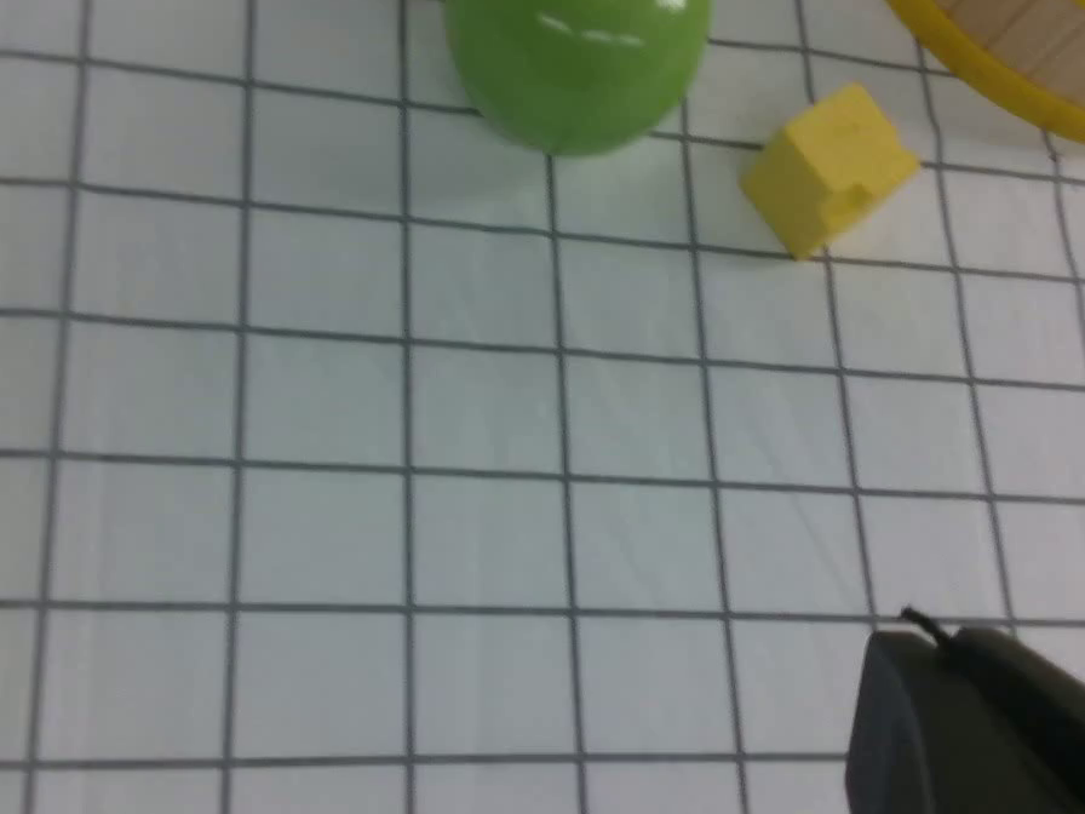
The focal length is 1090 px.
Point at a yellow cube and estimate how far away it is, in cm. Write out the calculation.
Position in the image: (834, 164)
Endpoints: (790, 121), (862, 217)
Size in pixels = √((862 − 790)² + (217 − 121)²) = 120 px
True size ≈ 3.8 cm
Distance from the camera = focal length × true size / size in pixels = 1090 × 3.8 / 120 = 34.5 cm
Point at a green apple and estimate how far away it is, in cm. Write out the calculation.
Position in the image: (577, 58)
Endpoints: (459, 72), (694, 72)
Size in pixels = 694 − 459 = 235 px
True size ≈ 6.9 cm
Distance from the camera = focal length × true size / size in pixels = 1090 × 6.9 / 235 = 32.0 cm
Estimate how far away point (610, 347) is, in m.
0.341
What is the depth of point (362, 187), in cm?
33.7
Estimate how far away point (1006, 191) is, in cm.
39.3
